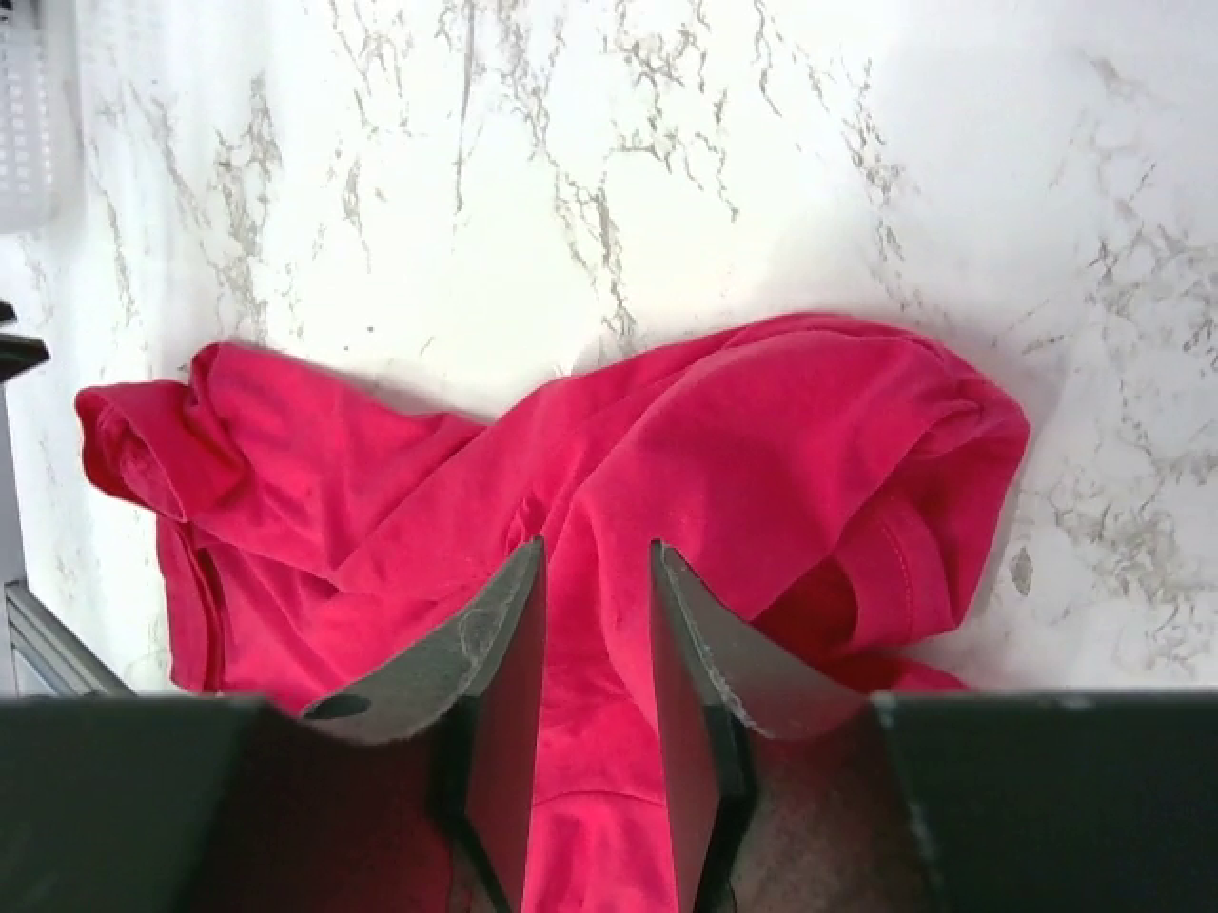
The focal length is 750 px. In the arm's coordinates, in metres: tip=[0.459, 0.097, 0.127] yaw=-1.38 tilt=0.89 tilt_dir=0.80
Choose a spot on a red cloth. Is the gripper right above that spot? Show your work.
Red cloth: pixel (823, 457)
Where the gripper would land: (753, 493)
Error right in the image ~ 0.016 m
Error up in the image ~ 0.009 m
Image right, in the arm's axes = (cos(yaw), sin(yaw)) = (cos(-1.38), sin(-1.38)) = (0.190, -0.982)
Image up, in the arm's axes = (-sin(yaw), cos(yaw)) = (0.982, 0.190)
Move = error right * image right + error up * image up = 0.016 * (0.190, -0.982) + 0.009 * (0.982, 0.190) = (0.012, -0.014) m
Goal = tip + move = (0.459, 0.097) + (0.012, -0.014) = (0.471, 0.083) m
Distance to move = sqrt(0.012**2 + (-0.014)**2) = 0.018 m
Lined up (within 0.02 m)? 0.018 < 0.02, so yes
